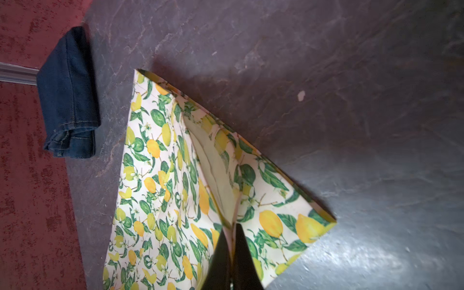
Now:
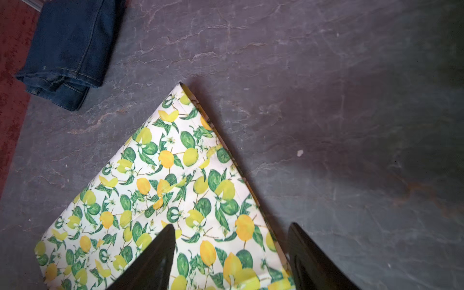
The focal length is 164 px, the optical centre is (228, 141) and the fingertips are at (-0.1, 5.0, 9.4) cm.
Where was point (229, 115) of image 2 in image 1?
[208, 92]
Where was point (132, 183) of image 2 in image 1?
[142, 186]
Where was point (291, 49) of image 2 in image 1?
out of view
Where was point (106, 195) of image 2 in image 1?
[130, 206]
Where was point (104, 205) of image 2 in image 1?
[132, 216]
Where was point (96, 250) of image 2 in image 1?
[141, 259]
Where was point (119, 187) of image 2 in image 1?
[134, 195]
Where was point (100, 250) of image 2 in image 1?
[144, 257]
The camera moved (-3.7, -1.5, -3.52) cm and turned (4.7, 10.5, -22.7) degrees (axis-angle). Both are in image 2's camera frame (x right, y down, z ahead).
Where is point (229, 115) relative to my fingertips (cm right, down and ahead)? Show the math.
Match in image 1: (208, 92)
Lens distortion: small
Corrected for the turn = (208, 92) rotated by (-4.7, -10.5, 22.7) degrees = (196, 95)
Parallax in x = 196 - 229 = -33 px
Pixels from centre = 196 - 228 = -32 px
Depth = (focal length * move right - pixels from centre * move ahead) / parallax = (164 * (-3.7) - (-32) * (-3.52)) / (-33) = (-606.8 - 112.64) / (-33) = -719.44 / (-33) = 21.8 cm
Right of the camera: about 0.1 cm
Down from the camera: about -3.2 cm
From the fingertips = (right, down, depth) - fingertips = (0.1, -3.2, 21.8) - (-0.1, 5.0, 9.4) = (0.2, -8.2, 12.4) cm
Is that point where the fingertips would close? no
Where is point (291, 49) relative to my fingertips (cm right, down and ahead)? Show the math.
Match in image 1: out of view, so can't triangulate
Estimated depth: about 19.7 cm
Right of the camera: about 7.6 cm
Down from the camera: about -10.4 cm
From the fingertips = (right, down, depth) - fingertips = (7.6, -10.4, 19.7) - (-0.1, 5.0, 9.4) = (7.7, -15.4, 10.3) cm
Is that point where the fingertips would close? no
